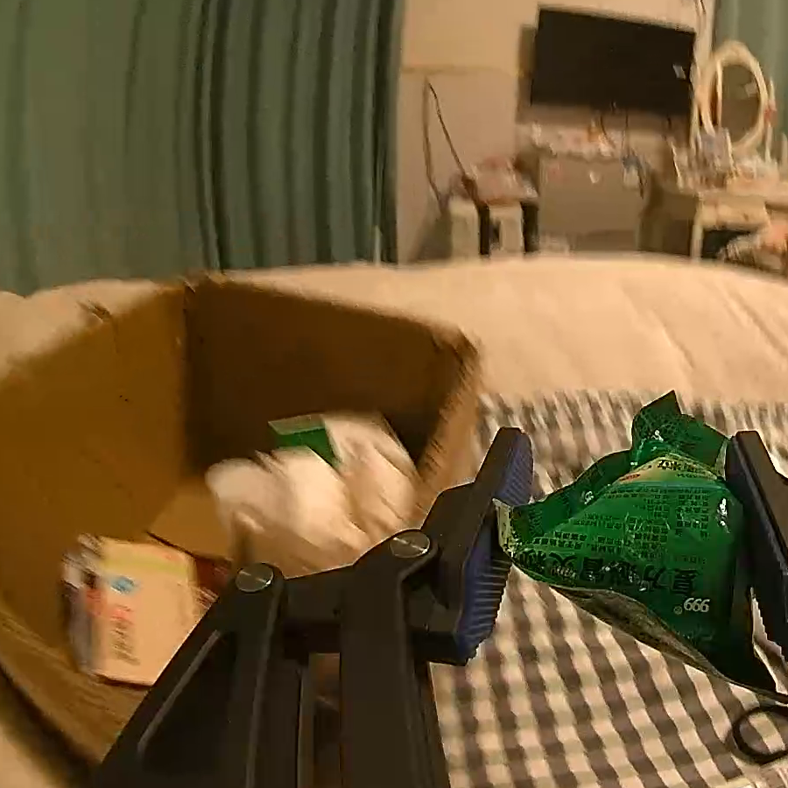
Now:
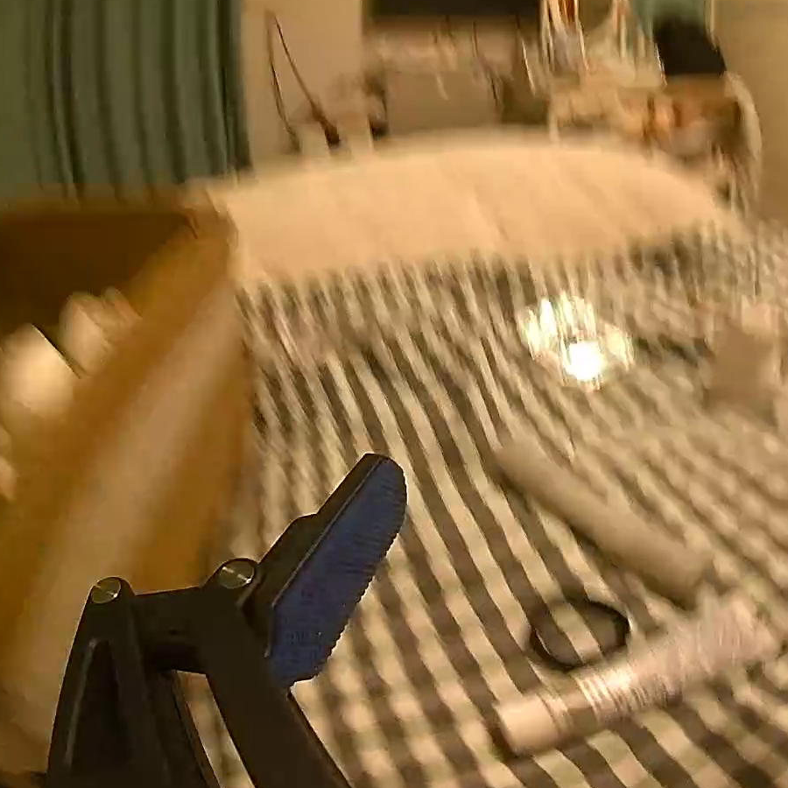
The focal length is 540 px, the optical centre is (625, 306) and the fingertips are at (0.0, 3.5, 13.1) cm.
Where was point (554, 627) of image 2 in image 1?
[751, 727]
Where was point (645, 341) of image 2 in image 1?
out of view
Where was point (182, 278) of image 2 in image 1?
[460, 416]
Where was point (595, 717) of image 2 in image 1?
out of view
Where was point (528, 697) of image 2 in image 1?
[740, 780]
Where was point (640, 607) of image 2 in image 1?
out of view
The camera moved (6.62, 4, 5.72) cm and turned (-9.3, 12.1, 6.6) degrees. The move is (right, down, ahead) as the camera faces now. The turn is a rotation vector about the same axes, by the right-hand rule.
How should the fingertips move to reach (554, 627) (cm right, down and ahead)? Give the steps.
Match in image 1: (751, 727)
Lens distortion: too large to triangulate
Depth ≈ 18.9 cm
Right of the camera ≈ -2.9 cm
Down from the camera ≈ 13.0 cm
Offset = (right, down, depth) − fingertips = (-2.9, 13.0, 18.9) − (0.0, 3.5, 13.1) = (-2.9, 9.5, 5.8) cm
If I closed now, would that point be between the fingertips? no
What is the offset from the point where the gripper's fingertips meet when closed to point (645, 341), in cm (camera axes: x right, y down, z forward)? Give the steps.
Match in image 1: out of view, so can't triangulate
Depth ≈ 38.5 cm
Right of the camera = (x − centre x) × depth ÷ focal length = (645 − 625) × 38.5 ÷ 540 = 1.4 cm
Down from the camera = (y − centre y) × depth ÷ focal length = (341 − 306) × 38.5 ÷ 540 = 2.5 cm
Offset = (right, down, depth) − fingertips = (1.4, 2.5, 38.5) − (0.0, 3.5, 13.1) = (1.4, -1.0, 25.4) cm
If I closed now, would that point be between the fingertips? no
